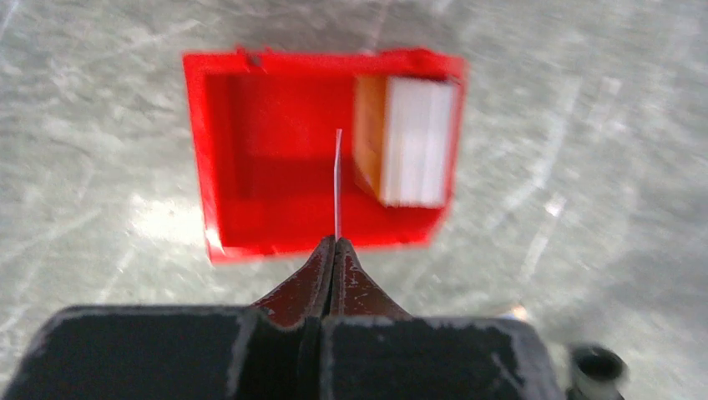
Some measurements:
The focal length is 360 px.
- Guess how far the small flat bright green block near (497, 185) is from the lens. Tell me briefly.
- I can't see the small flat bright green block here.
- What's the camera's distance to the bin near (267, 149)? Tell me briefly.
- Around 27.4 centimetres.
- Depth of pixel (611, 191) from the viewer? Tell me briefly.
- Looks like 36.1 centimetres.
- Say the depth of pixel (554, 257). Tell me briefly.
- That's 37.7 centimetres.
